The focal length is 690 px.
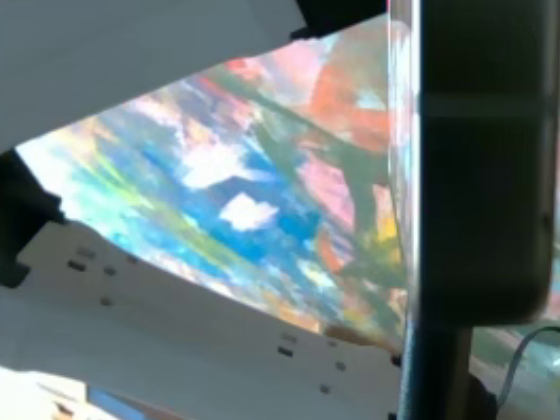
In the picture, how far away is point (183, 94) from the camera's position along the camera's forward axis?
3.837 ft

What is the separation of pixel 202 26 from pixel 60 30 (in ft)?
0.161

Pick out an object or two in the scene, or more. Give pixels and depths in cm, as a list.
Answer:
- connector (427,389): 8.0 cm

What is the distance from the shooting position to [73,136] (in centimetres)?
139.6

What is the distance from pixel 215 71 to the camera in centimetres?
109.7

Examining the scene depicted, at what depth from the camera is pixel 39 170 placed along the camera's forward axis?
154.3 cm

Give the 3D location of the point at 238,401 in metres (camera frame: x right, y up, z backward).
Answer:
(-0.018, -0.091, -0.328)

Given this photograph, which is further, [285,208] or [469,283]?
[285,208]

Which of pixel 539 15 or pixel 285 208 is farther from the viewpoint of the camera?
pixel 285 208

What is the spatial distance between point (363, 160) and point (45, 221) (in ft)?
2.656

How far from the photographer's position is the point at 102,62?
10.24 inches

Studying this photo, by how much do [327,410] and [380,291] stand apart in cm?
110.0

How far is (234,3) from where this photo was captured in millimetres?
239

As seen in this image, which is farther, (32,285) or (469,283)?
(32,285)

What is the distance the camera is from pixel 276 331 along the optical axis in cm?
34.8

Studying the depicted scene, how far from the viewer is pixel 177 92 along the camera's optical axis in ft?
3.841

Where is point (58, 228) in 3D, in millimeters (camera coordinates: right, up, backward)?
(-102, -9, -349)

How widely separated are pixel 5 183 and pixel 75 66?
0.101 meters
